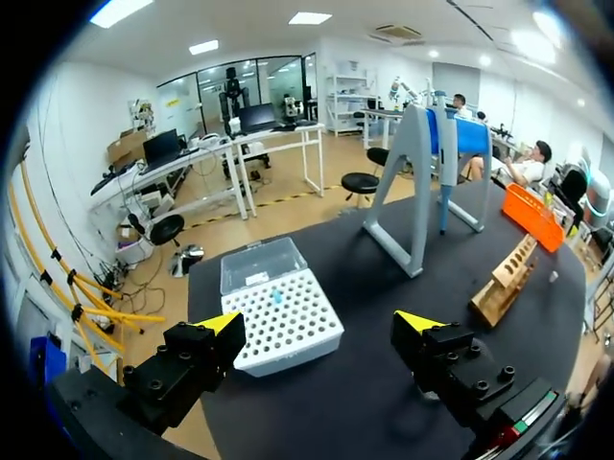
* **sensor-to-point at <263, 246> distance:** 35cm
* **the point at <486, 242>/the point at <254, 146> farther from lens:** the point at <254, 146>
* **the point at <313, 189> vs the point at <240, 373> farther:** the point at <313, 189>
* **the point at <172, 288> depth from viewpoint:** 124cm
